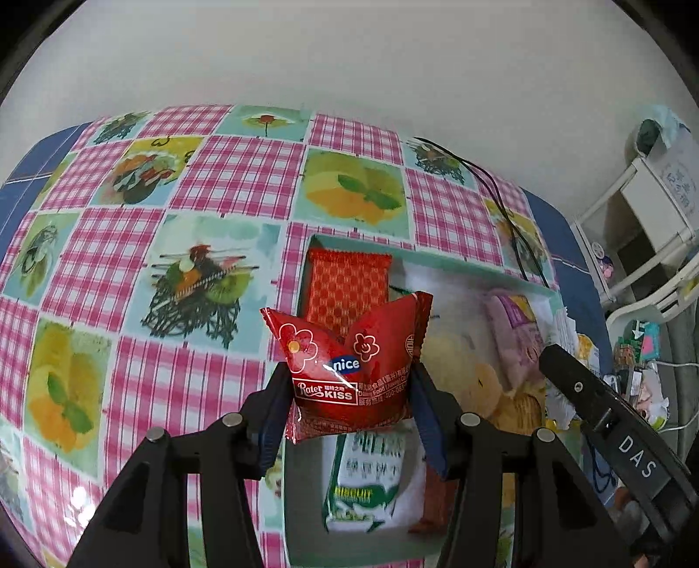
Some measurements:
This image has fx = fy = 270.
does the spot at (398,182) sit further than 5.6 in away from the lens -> yes
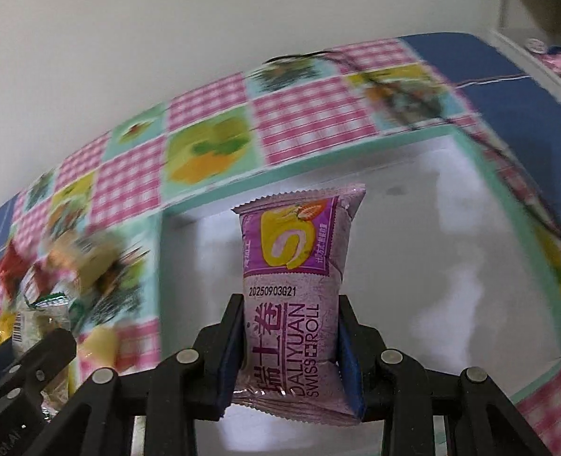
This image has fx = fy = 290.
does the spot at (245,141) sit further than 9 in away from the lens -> yes
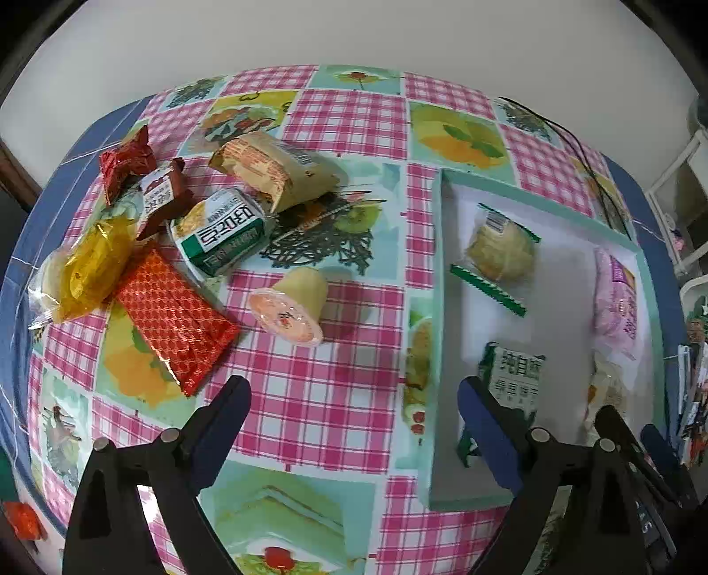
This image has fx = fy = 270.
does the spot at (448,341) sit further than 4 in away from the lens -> yes
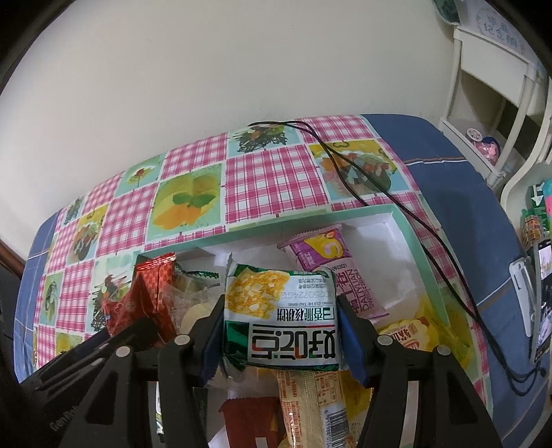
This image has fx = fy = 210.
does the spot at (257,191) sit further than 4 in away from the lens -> yes
